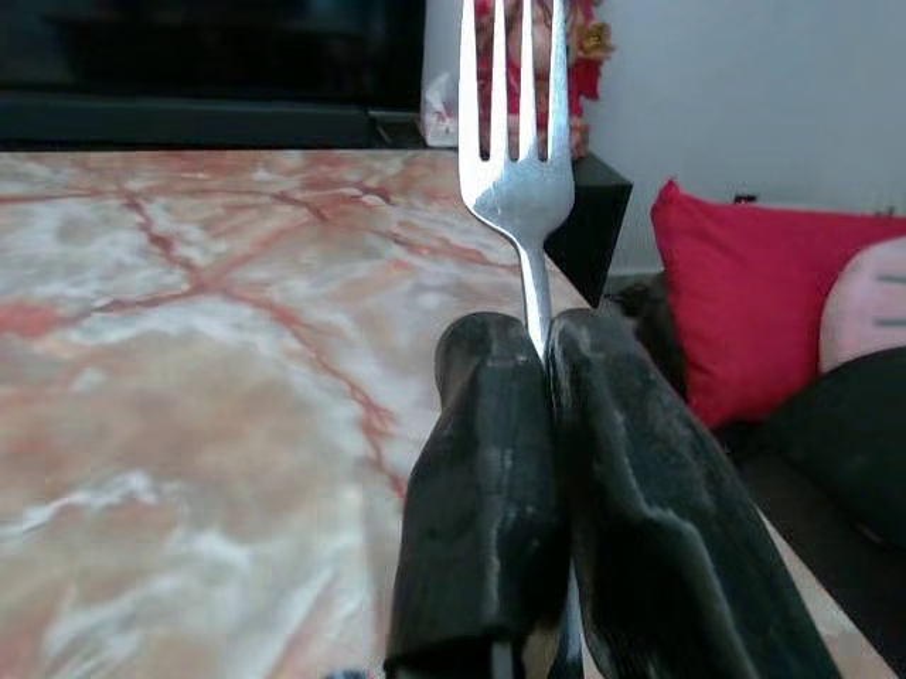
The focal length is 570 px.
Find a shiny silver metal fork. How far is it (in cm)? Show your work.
Position in the image: (524, 197)
Endpoints: (460, 180), (572, 180)
Apparent size = 572 - 460 = 112 px
True size: about 2.3 cm
Distance from the camera = focal length * true size / apparent size = 570 * 2.3 / 112 = 11.7 cm
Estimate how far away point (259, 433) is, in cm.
32.5
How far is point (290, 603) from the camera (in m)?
0.245
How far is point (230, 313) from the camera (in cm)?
41.9
